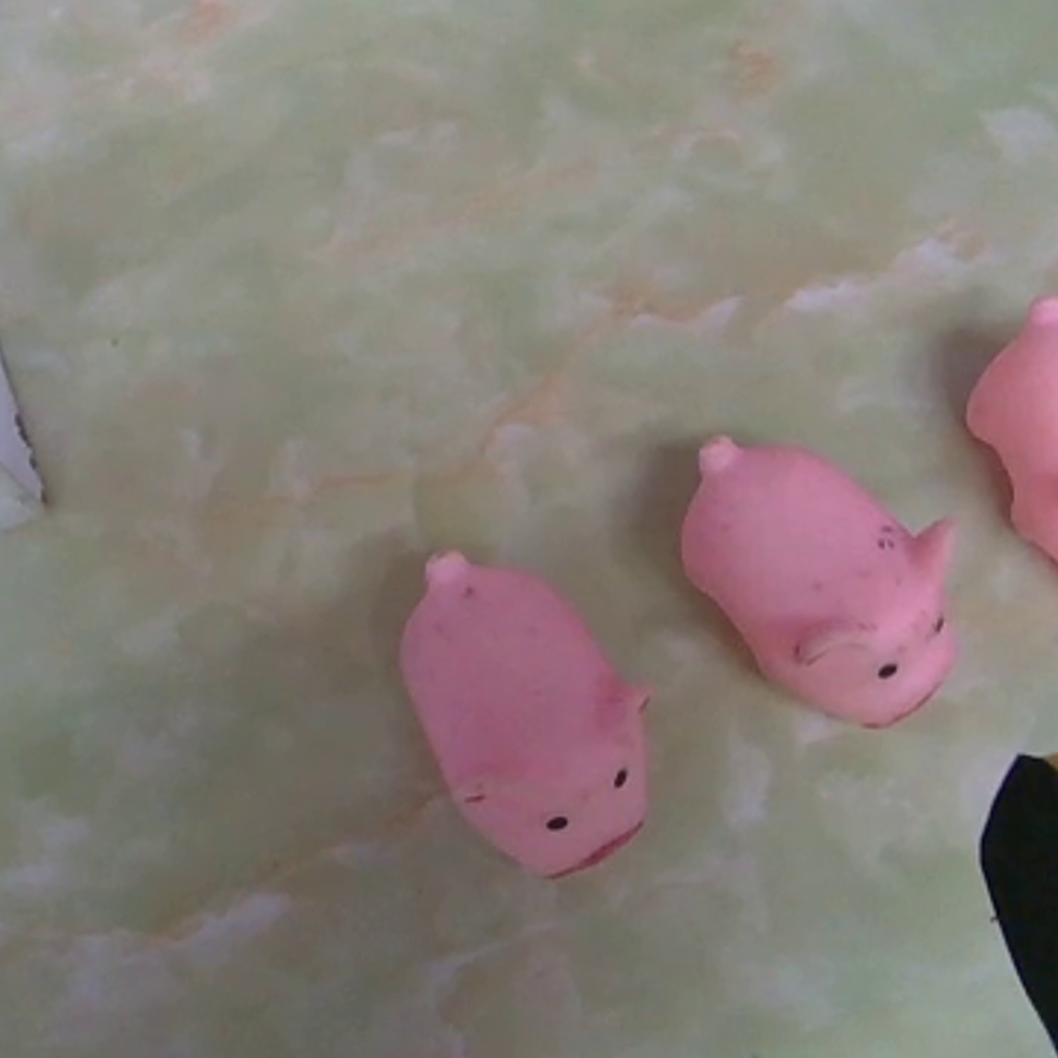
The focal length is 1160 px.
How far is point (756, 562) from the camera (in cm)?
17.6
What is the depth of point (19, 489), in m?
0.198
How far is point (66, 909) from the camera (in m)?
0.182
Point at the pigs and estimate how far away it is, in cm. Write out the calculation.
Location: (521, 715)
Opposite edges: (420, 599), (628, 839)
Span in the image = sqrt((628 - 420)^2 + (839 - 599)^2) = 318 px
Actual span: about 4.6 cm
Distance = focal length * actual span / span in the image = 1160 * 4.6 / 318 = 16.8 cm
